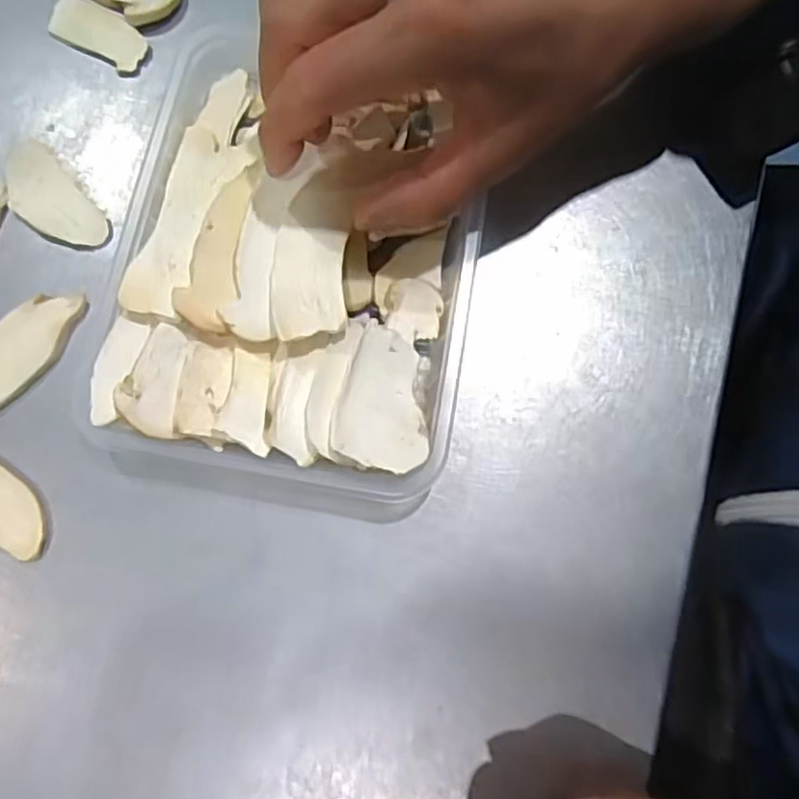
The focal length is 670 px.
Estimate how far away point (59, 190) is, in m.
0.281
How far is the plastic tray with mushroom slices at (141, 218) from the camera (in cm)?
25.9
